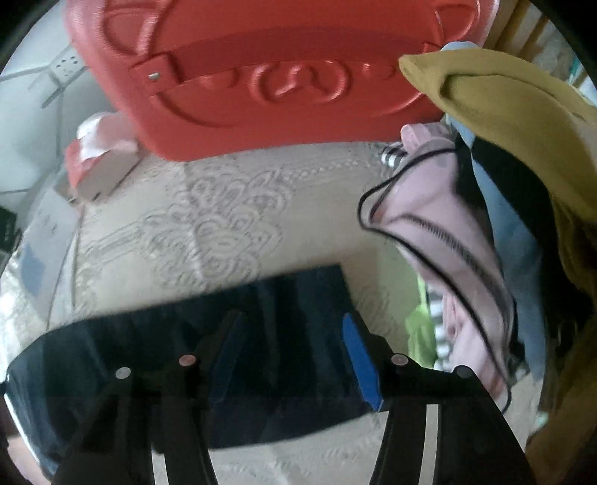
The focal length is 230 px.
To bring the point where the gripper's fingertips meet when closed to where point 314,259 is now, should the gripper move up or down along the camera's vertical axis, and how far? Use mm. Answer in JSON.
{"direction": "up", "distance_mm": 33}

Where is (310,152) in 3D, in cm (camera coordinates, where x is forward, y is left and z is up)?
(20.3, -1.4, 9.6)

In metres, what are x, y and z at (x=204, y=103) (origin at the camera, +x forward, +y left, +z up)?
(0.124, 0.062, 0.103)

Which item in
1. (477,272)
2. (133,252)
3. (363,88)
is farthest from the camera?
(133,252)

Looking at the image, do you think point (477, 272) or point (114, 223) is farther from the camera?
point (114, 223)

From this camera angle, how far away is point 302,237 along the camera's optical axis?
18.6 cm

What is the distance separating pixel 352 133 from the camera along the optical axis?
0.580 feet

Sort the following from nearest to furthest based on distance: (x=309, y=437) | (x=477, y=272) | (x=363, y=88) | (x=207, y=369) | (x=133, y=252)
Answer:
(x=207, y=369) < (x=477, y=272) < (x=363, y=88) < (x=309, y=437) < (x=133, y=252)

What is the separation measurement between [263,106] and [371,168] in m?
0.11

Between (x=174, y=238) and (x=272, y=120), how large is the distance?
13.1 cm

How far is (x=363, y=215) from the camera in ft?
0.62

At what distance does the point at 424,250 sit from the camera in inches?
4.74

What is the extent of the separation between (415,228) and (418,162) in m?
0.05

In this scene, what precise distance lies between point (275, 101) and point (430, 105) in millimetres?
121

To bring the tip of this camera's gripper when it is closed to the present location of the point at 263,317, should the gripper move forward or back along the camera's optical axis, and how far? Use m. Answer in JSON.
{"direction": "forward", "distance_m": 0.043}

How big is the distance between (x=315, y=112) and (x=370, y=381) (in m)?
0.17

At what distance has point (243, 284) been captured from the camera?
17.8 cm

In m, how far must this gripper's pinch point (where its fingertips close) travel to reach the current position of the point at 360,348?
0.05

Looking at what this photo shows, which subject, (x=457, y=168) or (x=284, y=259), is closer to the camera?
(x=457, y=168)

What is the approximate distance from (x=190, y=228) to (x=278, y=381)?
149 mm

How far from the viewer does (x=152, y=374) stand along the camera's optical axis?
6.1 centimetres

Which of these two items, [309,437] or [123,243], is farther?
[123,243]

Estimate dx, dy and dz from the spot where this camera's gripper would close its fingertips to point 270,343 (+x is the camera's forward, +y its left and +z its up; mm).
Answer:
(38, 20, -32)

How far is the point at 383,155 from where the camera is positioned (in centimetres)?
19.8

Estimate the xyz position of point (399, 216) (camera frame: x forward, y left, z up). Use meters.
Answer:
(0.140, -0.068, 0.025)

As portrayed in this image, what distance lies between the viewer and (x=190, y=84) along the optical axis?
0.342 ft

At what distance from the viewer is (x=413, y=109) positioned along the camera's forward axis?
140mm
